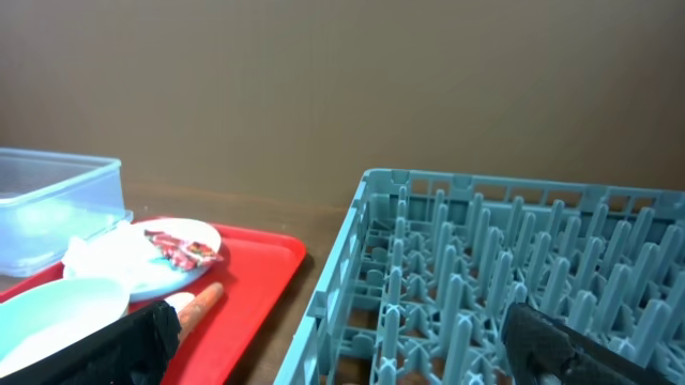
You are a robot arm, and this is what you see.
> Right or left: which way to slide the gripper toward the red tray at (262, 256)?
a. right
b. left
b
> please estimate depth for the red tray
a. 49.1 cm
b. 88.4 cm
a
